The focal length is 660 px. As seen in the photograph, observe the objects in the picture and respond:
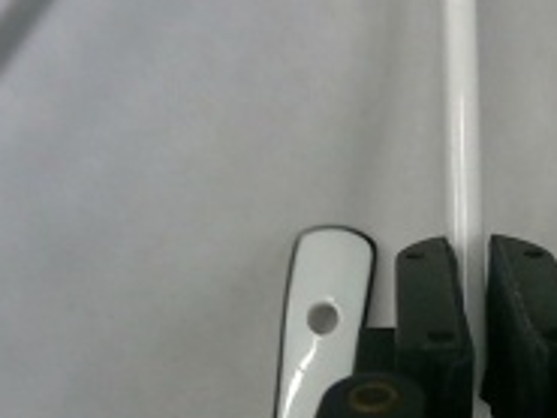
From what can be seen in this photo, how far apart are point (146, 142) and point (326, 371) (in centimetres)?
6.4

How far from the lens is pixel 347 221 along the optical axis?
5.59 inches

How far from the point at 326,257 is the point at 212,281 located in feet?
0.086

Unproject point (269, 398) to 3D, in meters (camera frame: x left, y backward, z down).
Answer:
(0.001, -0.140, 0.040)

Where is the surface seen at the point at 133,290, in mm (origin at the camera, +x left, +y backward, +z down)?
(30, -148, 18)

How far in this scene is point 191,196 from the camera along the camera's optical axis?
0.487 feet

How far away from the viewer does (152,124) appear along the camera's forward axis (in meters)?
0.152

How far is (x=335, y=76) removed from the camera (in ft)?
0.481

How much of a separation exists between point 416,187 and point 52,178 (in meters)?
0.079

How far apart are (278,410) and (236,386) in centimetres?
1.6

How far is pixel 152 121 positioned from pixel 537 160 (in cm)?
8.5

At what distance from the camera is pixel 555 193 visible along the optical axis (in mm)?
135

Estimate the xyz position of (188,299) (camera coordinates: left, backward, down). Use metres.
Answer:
(0.018, -0.145, 0.019)

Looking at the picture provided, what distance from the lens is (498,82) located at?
0.461 feet

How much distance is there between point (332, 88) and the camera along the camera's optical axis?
147mm

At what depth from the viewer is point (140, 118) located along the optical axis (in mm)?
153

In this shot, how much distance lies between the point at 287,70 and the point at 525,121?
5.4cm

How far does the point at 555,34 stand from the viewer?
0.140 metres
